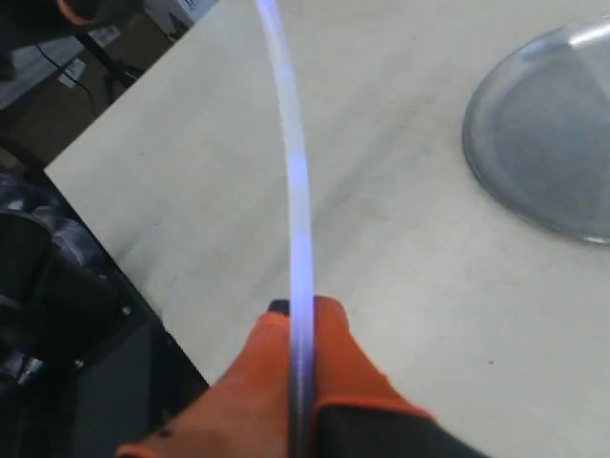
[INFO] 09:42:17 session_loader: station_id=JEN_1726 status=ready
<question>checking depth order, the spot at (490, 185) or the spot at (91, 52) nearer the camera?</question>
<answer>the spot at (490, 185)</answer>
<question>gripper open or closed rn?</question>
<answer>The orange fingers look closed or nearly closed.</answer>
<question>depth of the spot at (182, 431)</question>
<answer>6.4 cm</answer>
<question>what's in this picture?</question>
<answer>A wrist-camera view of a pale tabletop with a round grey metal plate at the right, orange gripper fingers at the bottom, and a thin whitish-purple strip running down the middle.</answer>
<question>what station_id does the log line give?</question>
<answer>JEN_1726</answer>
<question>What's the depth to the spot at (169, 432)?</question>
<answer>6.4 cm</answer>
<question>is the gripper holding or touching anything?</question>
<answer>Can't tell for sure; a thin pale strip overlaps the fingers</answer>
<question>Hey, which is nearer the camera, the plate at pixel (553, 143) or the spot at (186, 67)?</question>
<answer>the plate at pixel (553, 143)</answer>
